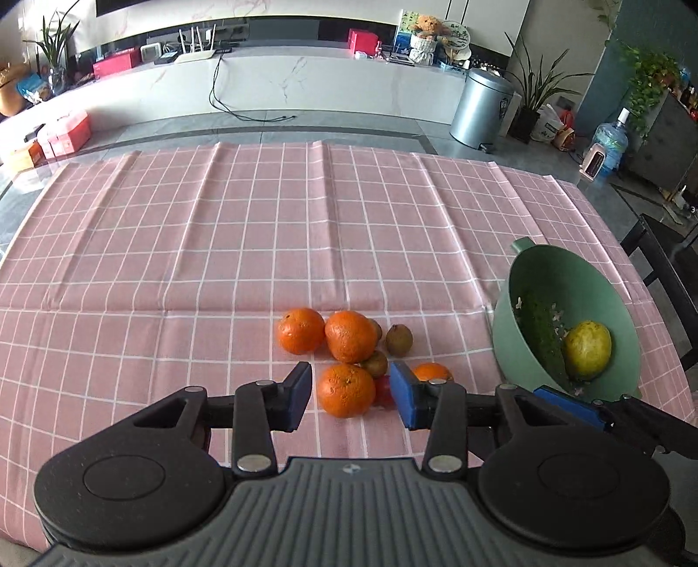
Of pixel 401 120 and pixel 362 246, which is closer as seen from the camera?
pixel 362 246

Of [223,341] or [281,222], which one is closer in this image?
[223,341]

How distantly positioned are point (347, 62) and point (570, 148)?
1.738m

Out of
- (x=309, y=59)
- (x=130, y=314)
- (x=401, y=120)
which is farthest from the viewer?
(x=401, y=120)

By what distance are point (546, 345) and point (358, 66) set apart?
61.00 inches

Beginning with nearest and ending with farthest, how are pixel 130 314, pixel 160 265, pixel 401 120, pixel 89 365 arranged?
pixel 89 365 < pixel 130 314 < pixel 160 265 < pixel 401 120

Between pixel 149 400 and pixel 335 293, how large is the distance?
0.214 metres

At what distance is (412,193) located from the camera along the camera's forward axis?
1.528 feet

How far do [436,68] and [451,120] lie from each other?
316 millimetres

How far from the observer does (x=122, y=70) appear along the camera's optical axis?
110.7 cm

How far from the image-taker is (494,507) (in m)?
0.045

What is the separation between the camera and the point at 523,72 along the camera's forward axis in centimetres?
147.4

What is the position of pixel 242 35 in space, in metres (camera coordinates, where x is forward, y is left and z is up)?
(1.242, 0.562, 1.344)

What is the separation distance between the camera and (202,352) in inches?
11.03

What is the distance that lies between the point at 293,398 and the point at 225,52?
5.737 ft

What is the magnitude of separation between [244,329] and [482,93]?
5.097 feet

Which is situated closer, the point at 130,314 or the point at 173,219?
the point at 130,314

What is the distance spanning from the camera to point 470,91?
130.1cm

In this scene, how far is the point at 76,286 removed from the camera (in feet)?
0.958

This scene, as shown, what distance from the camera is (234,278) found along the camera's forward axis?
332 mm

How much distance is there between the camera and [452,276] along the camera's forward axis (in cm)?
37.9

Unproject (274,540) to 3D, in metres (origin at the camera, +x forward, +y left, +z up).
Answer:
(0.040, 0.012, -0.040)

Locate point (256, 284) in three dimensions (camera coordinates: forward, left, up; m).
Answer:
(0.330, 0.097, 0.008)
